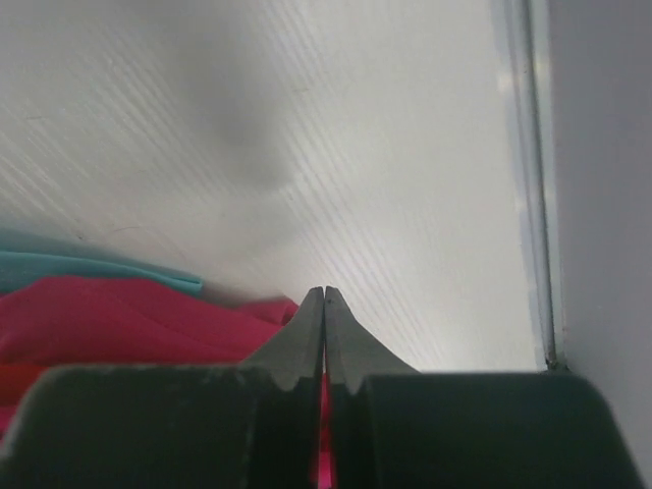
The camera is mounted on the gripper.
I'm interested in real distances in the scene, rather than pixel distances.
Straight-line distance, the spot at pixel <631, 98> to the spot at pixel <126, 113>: 8.2 inches.
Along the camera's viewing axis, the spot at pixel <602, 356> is 12.3 inches out.
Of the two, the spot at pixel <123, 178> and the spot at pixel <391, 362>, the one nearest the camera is the spot at pixel <391, 362>.
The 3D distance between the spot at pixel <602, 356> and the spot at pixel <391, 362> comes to 12.4 inches.
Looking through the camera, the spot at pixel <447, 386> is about 1.3 inches away.
